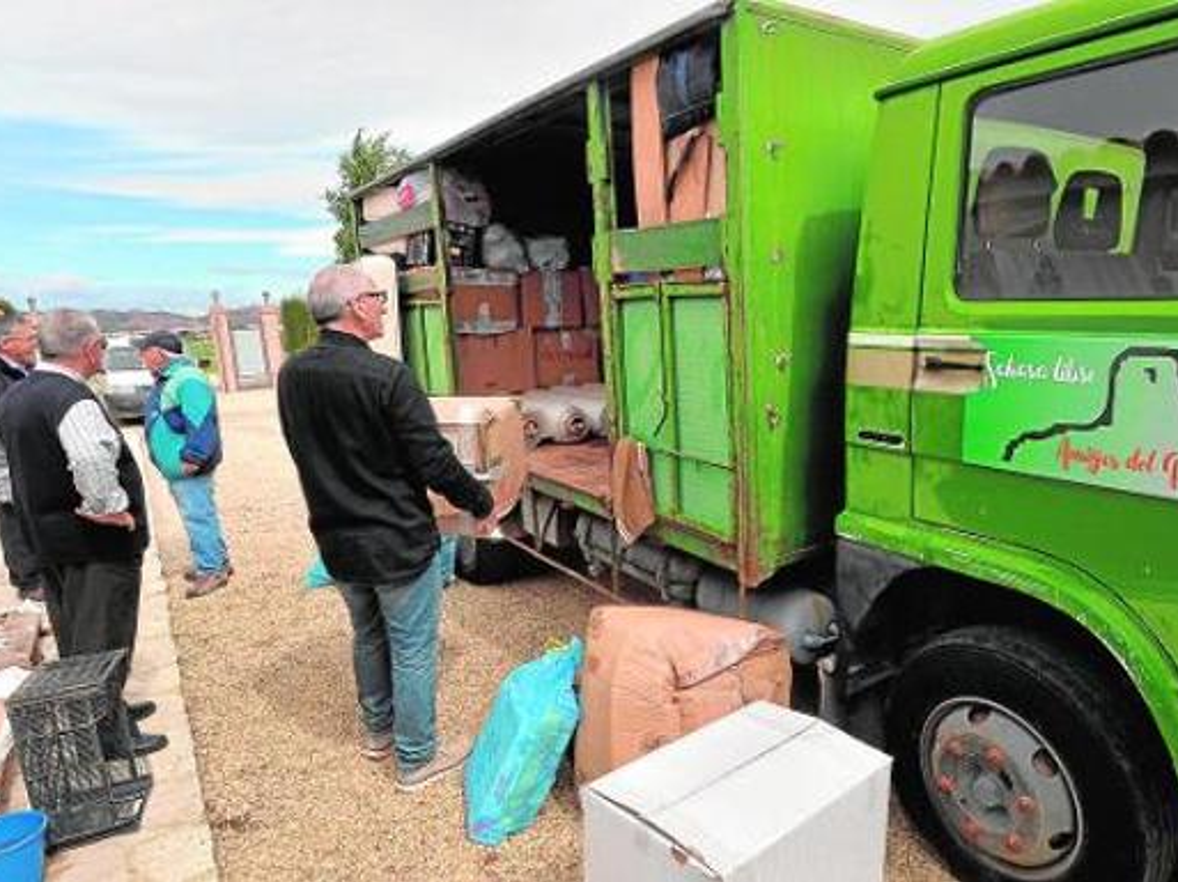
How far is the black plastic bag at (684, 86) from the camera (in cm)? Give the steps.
Opposite edges: (688, 41), (688, 130)
Physical size ≈ 30.9 cm
Size in pixels = 130 - 41 = 89 px
Focal length ≈ 800 px
Distance = focal length · physical size / size in pixels = 800 · 30.9 / 89 = 277.8 cm
